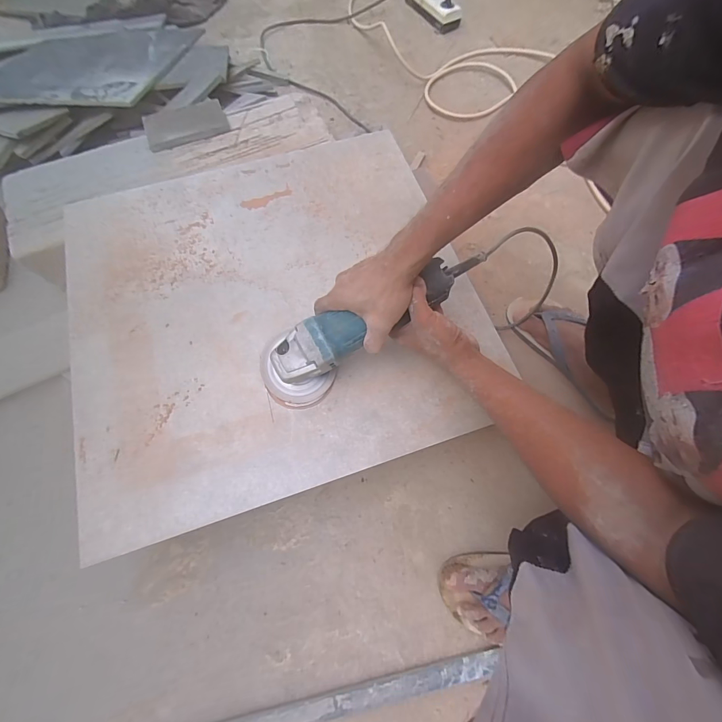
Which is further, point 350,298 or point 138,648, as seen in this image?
point 138,648

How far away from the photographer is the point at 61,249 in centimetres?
60.8

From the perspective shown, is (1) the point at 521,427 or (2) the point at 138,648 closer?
(1) the point at 521,427

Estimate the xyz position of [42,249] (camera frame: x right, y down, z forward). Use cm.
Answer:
(-53.0, -18.6, 60.4)

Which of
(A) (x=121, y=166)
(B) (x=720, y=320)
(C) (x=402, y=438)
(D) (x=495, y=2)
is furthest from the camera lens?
(D) (x=495, y=2)

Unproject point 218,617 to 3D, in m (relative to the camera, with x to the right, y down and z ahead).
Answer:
(-0.197, 0.352, 0.500)

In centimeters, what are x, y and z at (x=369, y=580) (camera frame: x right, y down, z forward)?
(1.3, 31.0, 51.3)

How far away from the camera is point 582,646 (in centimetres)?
18.4

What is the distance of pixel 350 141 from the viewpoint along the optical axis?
0.676 m

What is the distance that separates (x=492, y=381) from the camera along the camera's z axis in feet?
1.229

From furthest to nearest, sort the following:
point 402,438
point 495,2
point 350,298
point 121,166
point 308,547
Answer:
point 495,2, point 121,166, point 308,547, point 402,438, point 350,298

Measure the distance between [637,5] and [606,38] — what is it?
0.071ft

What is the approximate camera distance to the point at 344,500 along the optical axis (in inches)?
21.75

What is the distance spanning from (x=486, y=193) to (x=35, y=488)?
0.752 m

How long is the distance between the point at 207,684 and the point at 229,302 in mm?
517

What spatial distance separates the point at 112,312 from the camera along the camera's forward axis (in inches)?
21.55

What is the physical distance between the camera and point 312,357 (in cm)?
42.7

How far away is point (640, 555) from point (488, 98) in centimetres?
99.2

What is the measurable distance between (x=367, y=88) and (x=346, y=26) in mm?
254

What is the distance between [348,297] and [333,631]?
447mm

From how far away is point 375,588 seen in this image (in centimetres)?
50.9

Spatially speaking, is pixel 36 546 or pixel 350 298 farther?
pixel 36 546

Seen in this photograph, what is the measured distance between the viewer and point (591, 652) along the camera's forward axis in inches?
7.07
